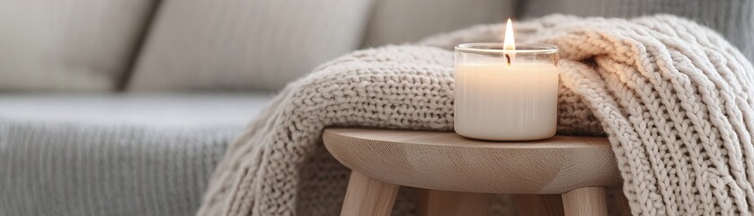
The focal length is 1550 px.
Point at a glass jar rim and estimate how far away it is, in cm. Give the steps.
Position in the image: (500, 49)
Edges: (456, 47), (557, 49)
Size in pixels = √((557 - 456)² + (49 - 47)²) = 101 px
Actual size ≈ 8.8 cm
Depth = focal length × actual size / size in pixels = 1550 × 8.8 / 101 = 135.0 cm
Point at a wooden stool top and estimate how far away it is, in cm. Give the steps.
Position in the image: (474, 161)
Edges: (325, 145), (616, 169)
Size in pixels = √((616 - 325)² + (169 - 145)²) = 292 px
Actual size ≈ 24.0 cm
Depth = focal length × actual size / size in pixels = 1550 × 24.0 / 292 = 127.4 cm
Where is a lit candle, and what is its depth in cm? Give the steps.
Position in the image: (506, 90)
Edges: (456, 86), (557, 94)
Size in pixels = √((557 - 456)² + (94 - 86)²) = 101 px
Actual size ≈ 8.5 cm
Depth = focal length × actual size / size in pixels = 1550 × 8.5 / 101 = 130.4 cm
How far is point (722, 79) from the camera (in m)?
1.295
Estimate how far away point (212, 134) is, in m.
1.635
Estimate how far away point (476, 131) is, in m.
1.292
